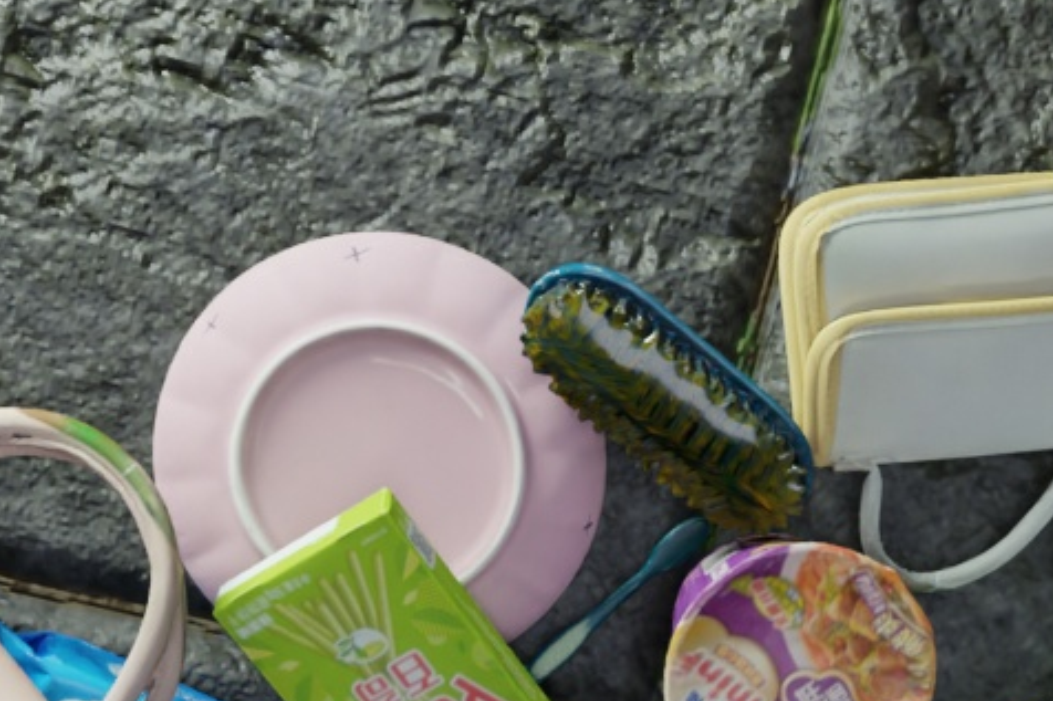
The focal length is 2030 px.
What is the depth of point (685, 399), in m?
0.83
